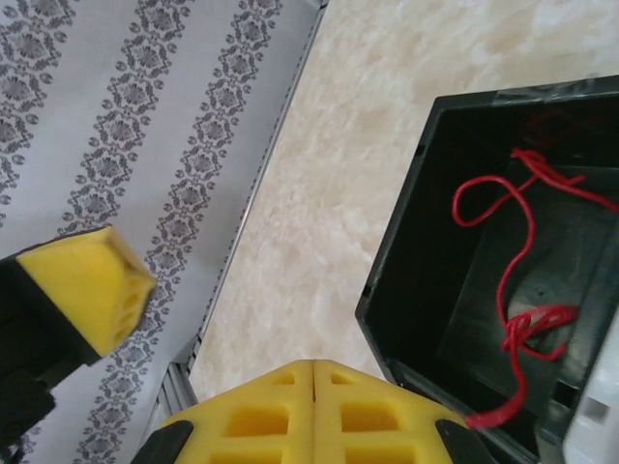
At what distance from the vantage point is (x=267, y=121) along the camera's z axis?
27.20 inches

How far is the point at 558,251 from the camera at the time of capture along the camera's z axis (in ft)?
0.72

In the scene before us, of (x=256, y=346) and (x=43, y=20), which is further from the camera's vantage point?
(x=43, y=20)

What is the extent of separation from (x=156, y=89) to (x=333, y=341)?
480 mm

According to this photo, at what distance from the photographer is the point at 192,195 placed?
0.66 meters

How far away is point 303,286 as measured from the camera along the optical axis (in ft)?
1.39

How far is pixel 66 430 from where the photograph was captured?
63.7 centimetres

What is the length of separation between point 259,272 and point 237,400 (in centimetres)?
44.9

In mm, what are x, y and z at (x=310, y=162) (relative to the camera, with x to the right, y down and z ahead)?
(2, -93, 486)

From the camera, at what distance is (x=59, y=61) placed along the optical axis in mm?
523

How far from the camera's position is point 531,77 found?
0.875 feet

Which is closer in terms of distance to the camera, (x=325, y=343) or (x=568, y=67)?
(x=568, y=67)

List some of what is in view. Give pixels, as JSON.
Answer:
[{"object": "red cable", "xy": [503, 319]}]

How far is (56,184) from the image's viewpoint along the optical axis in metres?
0.55

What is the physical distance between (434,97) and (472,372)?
234mm

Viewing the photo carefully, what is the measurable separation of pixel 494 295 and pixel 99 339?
225mm

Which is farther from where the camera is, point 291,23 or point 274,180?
point 291,23

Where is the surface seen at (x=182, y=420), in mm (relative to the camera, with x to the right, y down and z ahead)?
(-22, 31, 64)
